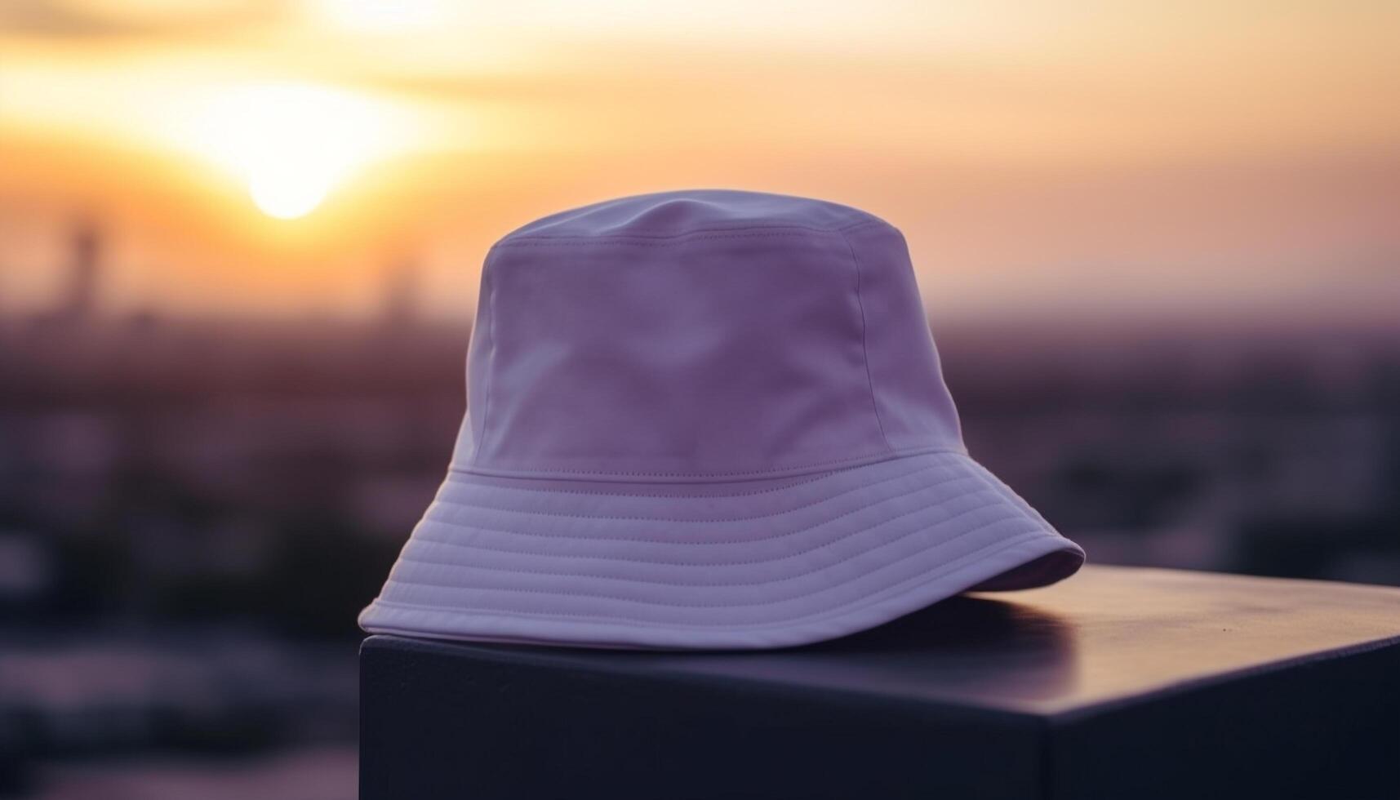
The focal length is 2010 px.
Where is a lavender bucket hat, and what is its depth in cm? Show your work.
Location: (707, 443)
Edges: (455, 454), (959, 432)
Span in pixels = √((959 − 455)² + (454 − 432)²) = 504 px
Physical span ≈ 20.7 cm
Depth = focal length × physical span / span in pixels = 2010 × 20.7 / 504 = 82.6 cm
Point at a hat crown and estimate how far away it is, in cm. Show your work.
Location: (702, 342)
Edges: (471, 350), (928, 334)
Span in pixels = √((928 − 471)² + (350 − 334)²) = 457 px
Physical span ≈ 19.2 cm
Depth = focal length × physical span / span in pixels = 2010 × 19.2 / 457 = 84.4 cm
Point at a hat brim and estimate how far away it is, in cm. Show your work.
Location: (713, 553)
Edges: (388, 582), (1071, 543)
Span in pixels = √((1071 − 388)² + (582 − 543)²) = 684 px
Physical span ≈ 27.2 cm
Depth = focal length × physical span / span in pixels = 2010 × 27.2 / 684 = 79.9 cm
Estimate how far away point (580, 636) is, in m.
0.78
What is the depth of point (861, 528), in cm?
79.5
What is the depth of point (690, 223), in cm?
85.1
